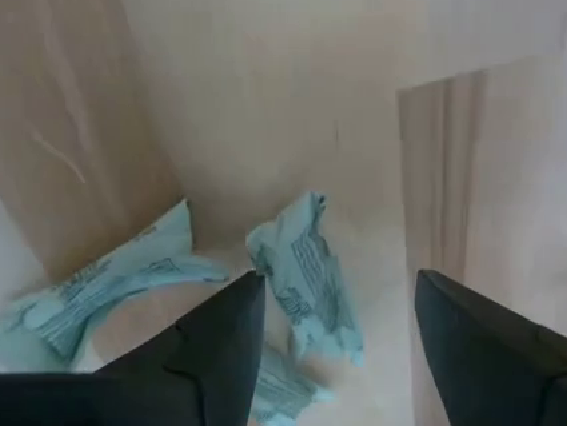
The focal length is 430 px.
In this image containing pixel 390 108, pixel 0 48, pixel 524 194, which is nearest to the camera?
pixel 0 48

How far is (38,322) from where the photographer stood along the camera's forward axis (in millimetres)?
95

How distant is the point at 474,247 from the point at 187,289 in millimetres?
85

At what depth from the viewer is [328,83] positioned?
95mm

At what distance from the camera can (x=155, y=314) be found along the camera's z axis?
4.59 inches

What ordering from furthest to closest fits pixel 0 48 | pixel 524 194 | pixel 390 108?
1. pixel 524 194
2. pixel 390 108
3. pixel 0 48

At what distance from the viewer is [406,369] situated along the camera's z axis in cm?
15.3

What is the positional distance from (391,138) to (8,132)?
3.25 inches

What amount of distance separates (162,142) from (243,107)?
0.062ft

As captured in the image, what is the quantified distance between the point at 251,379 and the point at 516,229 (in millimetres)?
92

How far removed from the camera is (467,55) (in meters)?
0.10

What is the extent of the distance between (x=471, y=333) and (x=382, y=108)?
5.3cm

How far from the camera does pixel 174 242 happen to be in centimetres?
9.6

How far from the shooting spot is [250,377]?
8.8 centimetres

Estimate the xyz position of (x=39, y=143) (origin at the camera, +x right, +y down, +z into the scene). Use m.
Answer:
(-0.049, -0.014, 0.089)

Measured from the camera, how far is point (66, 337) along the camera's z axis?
9.8 centimetres

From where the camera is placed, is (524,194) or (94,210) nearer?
(94,210)

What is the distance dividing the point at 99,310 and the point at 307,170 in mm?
58

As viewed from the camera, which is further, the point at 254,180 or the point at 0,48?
the point at 254,180

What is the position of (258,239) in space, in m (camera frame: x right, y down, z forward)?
(-0.006, 0.006, 0.101)

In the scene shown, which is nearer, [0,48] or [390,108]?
[0,48]

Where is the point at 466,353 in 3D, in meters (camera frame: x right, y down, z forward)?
(0.034, 0.026, 0.079)

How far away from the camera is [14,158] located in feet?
0.29
